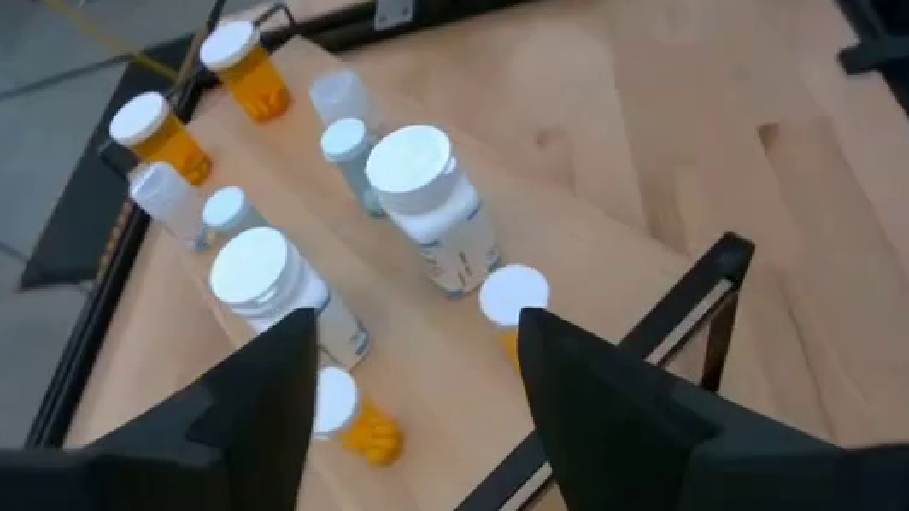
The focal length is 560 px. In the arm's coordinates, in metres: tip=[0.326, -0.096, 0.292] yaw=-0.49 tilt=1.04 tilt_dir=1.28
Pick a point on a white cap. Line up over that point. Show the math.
White cap: at (515, 289)
Spot straight below the gripper: (515, 485)
Offset right in the image ≈ 0.014 m
Offset up in the image ≈ 0.062 m
Image right, in the arm's axes = (cos(yaw), sin(yaw)) = (cos(-0.49), sin(-0.49)) = (0.882, -0.471)
Image up, in the arm's axes = (-sin(yaw), cos(yaw)) = (0.471, 0.882)
Move = offset right · image right + offset up · image up = 0.014 · (0.882, -0.471) + 0.062 · (0.471, 0.882) = (0.042, 0.048) m
New position = tip + move = (0.326, -0.096) + (0.042, 0.048) = (0.368, -0.048) m
Length of the move = √(0.042² + 0.048²) = 0.064 m
Lined up before moving (within 0.02 m)? 0.064 ≥ 0.02, so no
